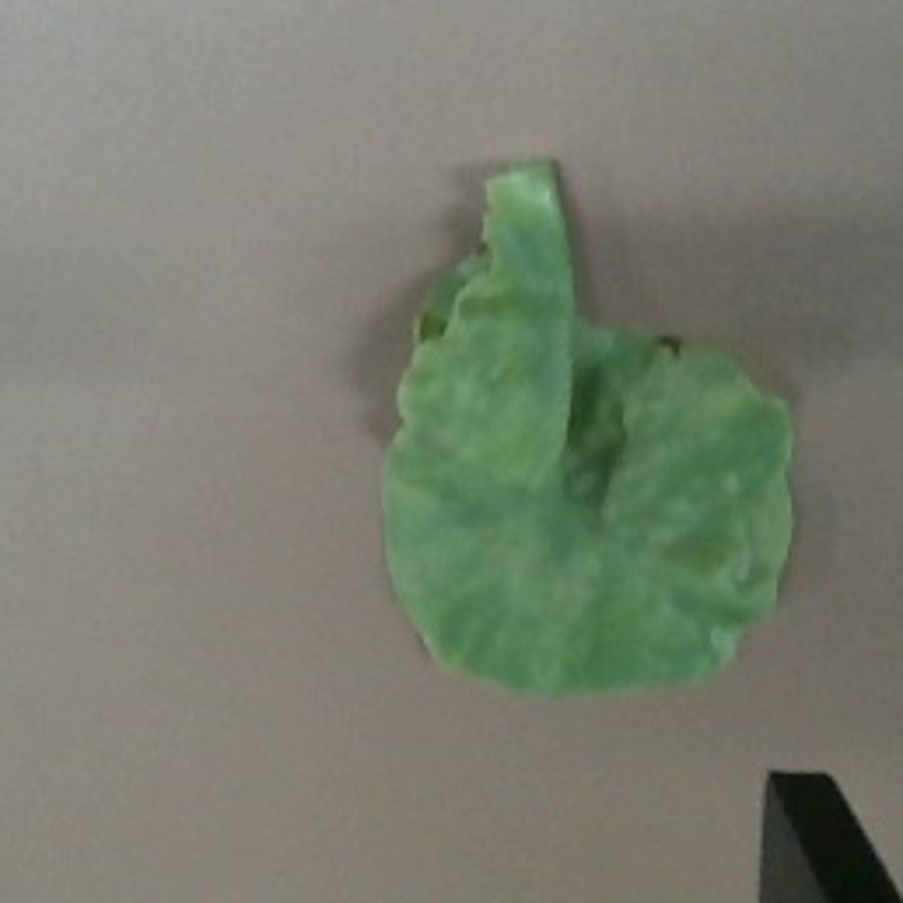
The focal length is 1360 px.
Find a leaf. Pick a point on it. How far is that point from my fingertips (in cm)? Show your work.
Where the fingertips would meet: pixel (367, 839), depth ≈ 16.4 cm
Leaf: pixel (586, 470), depth ≈ 34.4 cm
Ahead = object depth − fingertip depth = 34.4 − 16.4 = 18.0 cm
Right of the fingertips ≈ 4.4 cm
Down from the fingertips ≈ -2.6 cm
Distance = √(ahead² + right² + down²) = √(18.0² + 4.4² + (-2.6)²) = 18.7 cm
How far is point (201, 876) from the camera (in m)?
0.397
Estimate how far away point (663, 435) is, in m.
0.335
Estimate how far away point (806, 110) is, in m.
0.311
